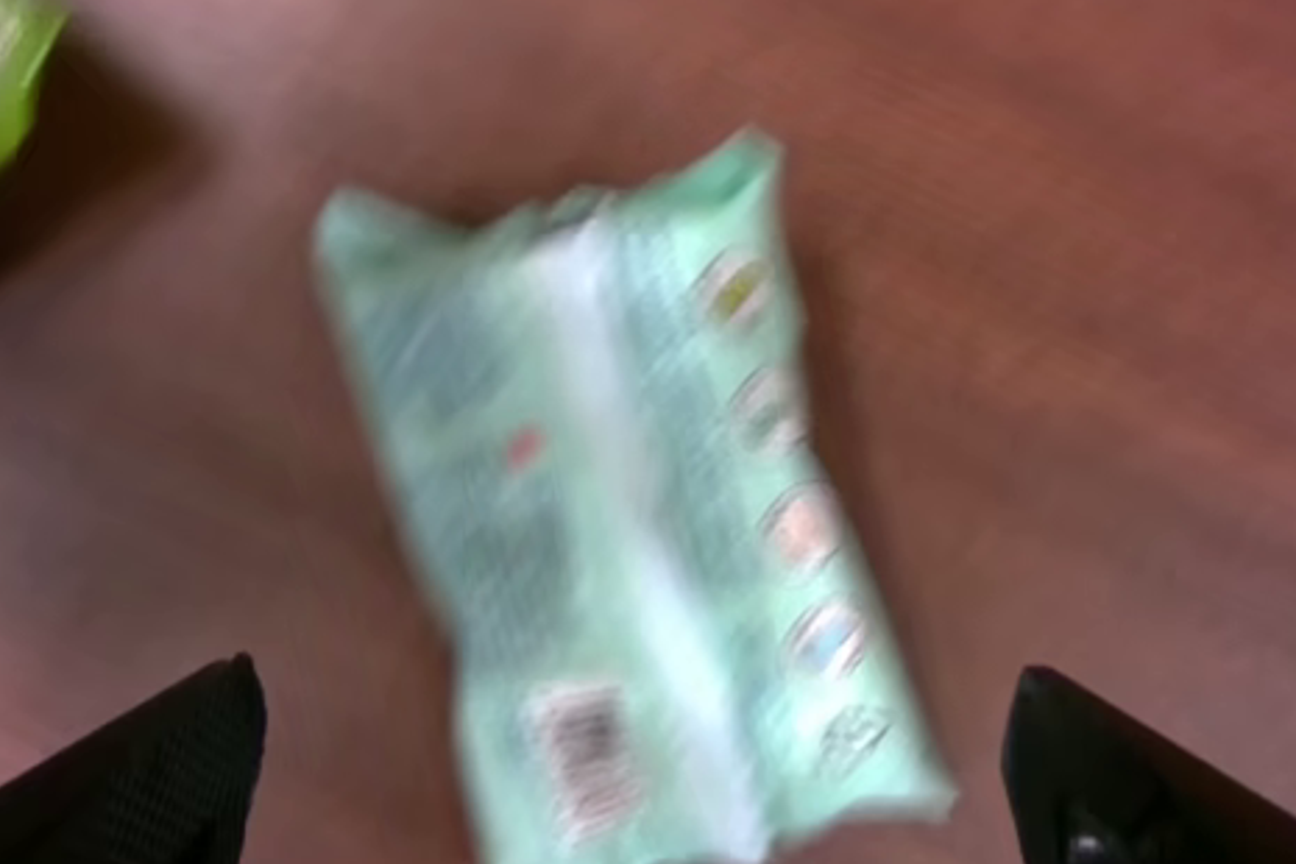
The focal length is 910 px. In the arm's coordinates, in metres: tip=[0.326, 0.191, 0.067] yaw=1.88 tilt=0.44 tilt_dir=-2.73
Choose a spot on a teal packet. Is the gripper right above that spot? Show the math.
Teal packet: at (687, 712)
Going straight down, the gripper lands at: (648, 594)
Error right in the picture ~ 0.006 m
Error up in the picture ~ -0.020 m
Picture right, in the arm's axes = (cos(yaw), sin(yaw)) = (cos(1.88), sin(1.88)) = (-0.304, 0.953)
Picture up, in the arm's axes = (-sin(yaw), cos(yaw)) = (-0.953, -0.304)
Move = error right * picture right + error up * picture up = 0.006 * (-0.304, 0.953) + (-0.020) * (-0.953, -0.304) = (0.017, 0.012) m
New position = tip + move = (0.326, 0.191) + (0.017, 0.012) = (0.343, 0.203) m
Length of the move = sqrt(0.017**2 + 0.012**2) = 0.021 m
Lined up (within 0.02 m)? 0.021 >= 0.02, so no
